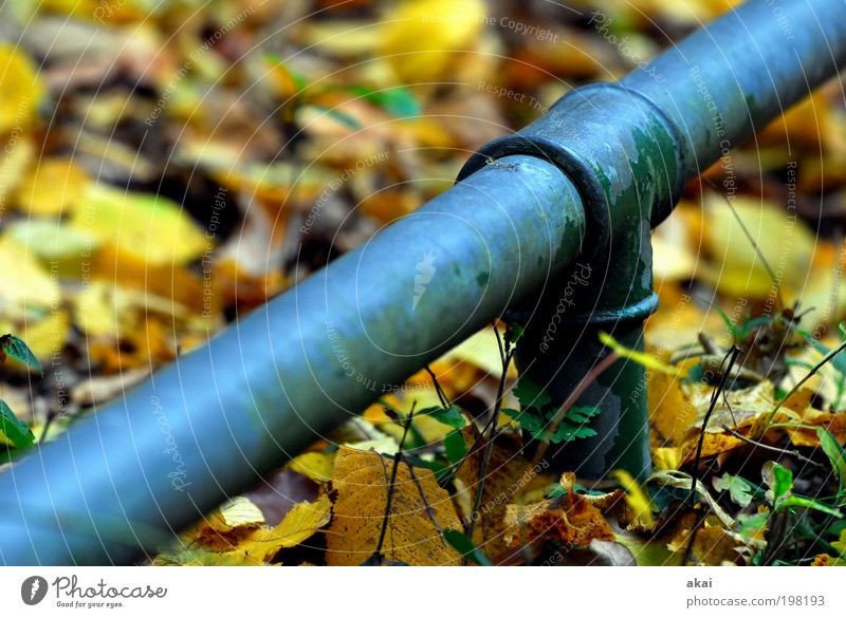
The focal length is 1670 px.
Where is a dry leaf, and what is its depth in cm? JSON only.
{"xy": [402, 518], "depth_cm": 72.0}
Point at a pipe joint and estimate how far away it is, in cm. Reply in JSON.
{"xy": [604, 155], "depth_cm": 70.7}
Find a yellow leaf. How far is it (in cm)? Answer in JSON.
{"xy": [247, 534], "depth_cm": 74.8}
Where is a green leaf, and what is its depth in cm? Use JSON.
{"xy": [390, 99], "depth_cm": 112.0}
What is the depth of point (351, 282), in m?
0.617
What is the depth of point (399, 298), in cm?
62.0
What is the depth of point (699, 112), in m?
0.771
